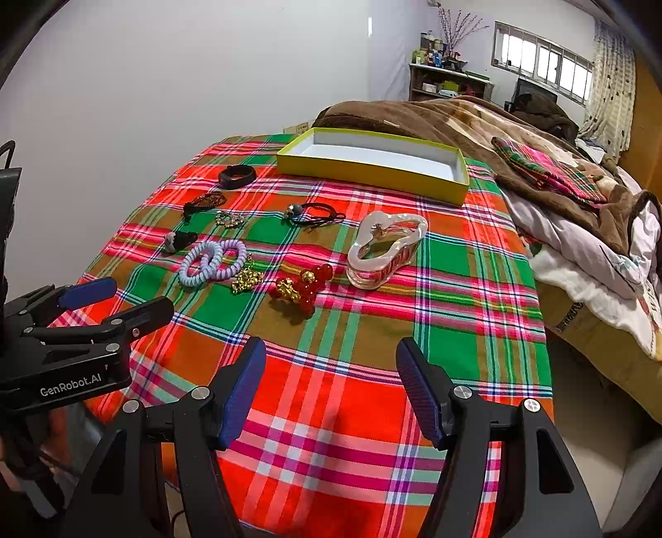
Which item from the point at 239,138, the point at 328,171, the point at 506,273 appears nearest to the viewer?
the point at 506,273

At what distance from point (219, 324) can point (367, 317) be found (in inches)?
4.82

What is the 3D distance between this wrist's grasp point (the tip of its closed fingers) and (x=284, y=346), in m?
0.07

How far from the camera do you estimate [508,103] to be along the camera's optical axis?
1.34 m

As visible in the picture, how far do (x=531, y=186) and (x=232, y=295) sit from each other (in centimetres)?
69.0

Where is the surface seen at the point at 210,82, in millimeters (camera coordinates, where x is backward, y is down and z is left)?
(-715, -785, 476)

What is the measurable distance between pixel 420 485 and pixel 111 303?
1.110 feet

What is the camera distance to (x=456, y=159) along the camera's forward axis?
1.211 ft

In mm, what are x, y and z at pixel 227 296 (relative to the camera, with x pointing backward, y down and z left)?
(-217, 17, 92)

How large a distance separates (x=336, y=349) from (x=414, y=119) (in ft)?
2.07

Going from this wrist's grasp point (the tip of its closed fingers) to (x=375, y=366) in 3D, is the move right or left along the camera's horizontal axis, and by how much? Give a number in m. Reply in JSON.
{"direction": "right", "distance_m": 0.032}

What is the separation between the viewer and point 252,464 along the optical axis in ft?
0.41

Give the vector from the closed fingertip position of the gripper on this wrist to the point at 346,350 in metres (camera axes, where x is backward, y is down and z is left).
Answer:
(-0.053, 0.017, -0.012)

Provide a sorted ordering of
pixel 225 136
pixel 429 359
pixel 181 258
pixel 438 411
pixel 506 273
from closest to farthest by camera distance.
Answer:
pixel 438 411 → pixel 429 359 → pixel 506 273 → pixel 181 258 → pixel 225 136

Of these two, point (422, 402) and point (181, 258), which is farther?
point (181, 258)

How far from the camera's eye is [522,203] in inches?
16.20

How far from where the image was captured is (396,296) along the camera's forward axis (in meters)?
0.21

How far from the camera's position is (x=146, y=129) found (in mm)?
629

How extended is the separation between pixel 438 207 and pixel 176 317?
1.059ft

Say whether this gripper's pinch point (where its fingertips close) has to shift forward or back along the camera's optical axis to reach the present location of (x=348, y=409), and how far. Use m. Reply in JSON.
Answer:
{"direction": "forward", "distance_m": 0.023}

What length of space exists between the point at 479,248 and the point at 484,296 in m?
0.07

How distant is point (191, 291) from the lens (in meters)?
0.22

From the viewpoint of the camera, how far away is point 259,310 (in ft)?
0.68

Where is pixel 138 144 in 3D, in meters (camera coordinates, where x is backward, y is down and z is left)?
(-0.636, -0.487, 0.696)

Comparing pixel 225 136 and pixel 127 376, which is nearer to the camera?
pixel 127 376

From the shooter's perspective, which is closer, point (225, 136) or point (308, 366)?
point (308, 366)

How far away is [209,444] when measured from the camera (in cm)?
5.5
